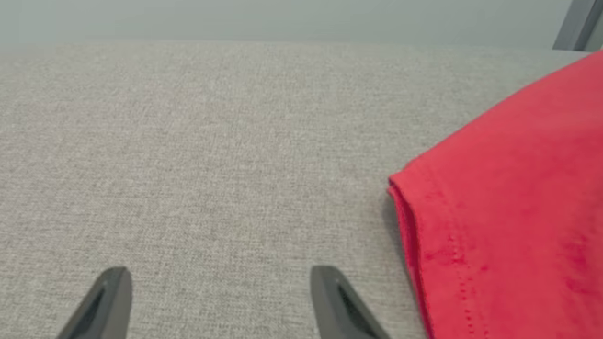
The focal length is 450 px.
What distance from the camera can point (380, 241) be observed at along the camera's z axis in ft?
0.58

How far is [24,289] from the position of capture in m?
0.15

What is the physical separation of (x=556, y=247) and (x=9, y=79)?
338mm

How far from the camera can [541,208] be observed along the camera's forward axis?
17.9 cm

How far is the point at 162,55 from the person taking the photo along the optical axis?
340 millimetres

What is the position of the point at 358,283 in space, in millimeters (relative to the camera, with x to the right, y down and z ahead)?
(20, 40, 160)

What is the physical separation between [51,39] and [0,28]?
8.0cm

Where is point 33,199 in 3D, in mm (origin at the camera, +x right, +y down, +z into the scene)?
(-119, 13, 187)

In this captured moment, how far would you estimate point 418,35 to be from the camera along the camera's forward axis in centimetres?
64.6

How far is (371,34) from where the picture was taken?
643 millimetres

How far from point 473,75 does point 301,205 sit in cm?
17.9

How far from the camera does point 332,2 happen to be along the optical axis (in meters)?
0.62

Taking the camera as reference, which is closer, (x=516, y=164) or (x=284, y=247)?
(x=284, y=247)

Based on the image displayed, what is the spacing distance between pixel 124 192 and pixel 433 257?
128mm

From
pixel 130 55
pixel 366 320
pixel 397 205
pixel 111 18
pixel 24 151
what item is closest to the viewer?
pixel 366 320

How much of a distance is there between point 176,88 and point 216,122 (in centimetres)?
5.6

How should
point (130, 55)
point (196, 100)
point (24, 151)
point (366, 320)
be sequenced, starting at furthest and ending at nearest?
point (130, 55)
point (196, 100)
point (24, 151)
point (366, 320)

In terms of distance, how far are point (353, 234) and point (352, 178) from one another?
0.04m

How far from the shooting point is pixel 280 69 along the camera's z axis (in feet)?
1.03

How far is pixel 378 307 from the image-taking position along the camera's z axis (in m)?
0.15

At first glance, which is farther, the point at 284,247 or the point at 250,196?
the point at 250,196

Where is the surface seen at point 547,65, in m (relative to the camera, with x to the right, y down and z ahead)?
(0.162, -0.068, 0.335)

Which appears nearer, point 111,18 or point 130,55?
point 130,55
